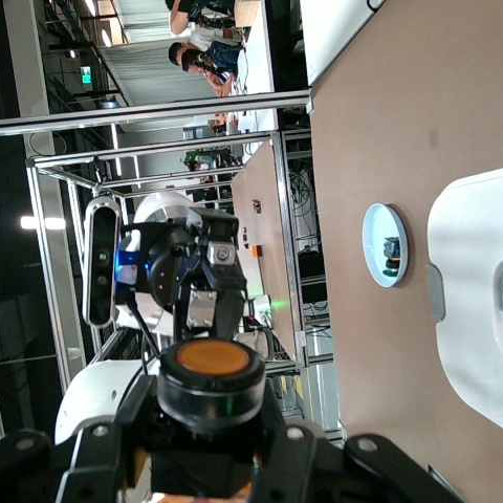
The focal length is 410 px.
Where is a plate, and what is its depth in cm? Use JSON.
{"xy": [381, 224], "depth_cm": 87.7}
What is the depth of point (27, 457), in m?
0.103
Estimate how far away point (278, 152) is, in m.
2.021
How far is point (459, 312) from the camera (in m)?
0.410
